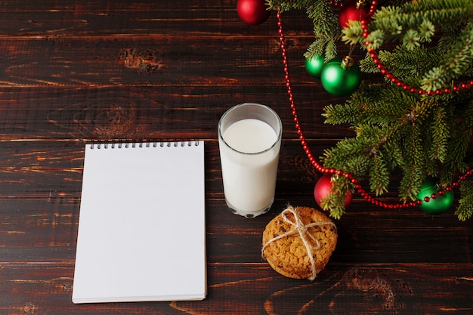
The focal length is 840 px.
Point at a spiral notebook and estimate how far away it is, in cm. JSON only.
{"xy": [141, 223], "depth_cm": 108.8}
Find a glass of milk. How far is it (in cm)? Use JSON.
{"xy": [248, 157], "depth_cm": 98.5}
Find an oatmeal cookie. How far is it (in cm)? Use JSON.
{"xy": [299, 242], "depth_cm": 102.2}
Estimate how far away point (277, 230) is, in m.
1.036
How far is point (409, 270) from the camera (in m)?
1.059
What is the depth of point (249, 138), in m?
1.012
